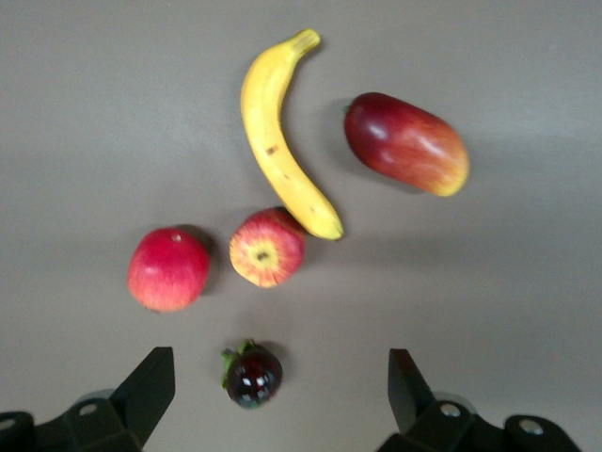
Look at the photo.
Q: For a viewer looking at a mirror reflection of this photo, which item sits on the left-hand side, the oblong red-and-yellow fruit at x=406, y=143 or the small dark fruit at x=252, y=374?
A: the oblong red-and-yellow fruit
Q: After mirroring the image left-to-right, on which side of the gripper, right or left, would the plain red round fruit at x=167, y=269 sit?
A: right
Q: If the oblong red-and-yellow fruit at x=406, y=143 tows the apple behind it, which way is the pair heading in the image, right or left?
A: right
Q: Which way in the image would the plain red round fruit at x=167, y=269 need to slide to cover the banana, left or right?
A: right
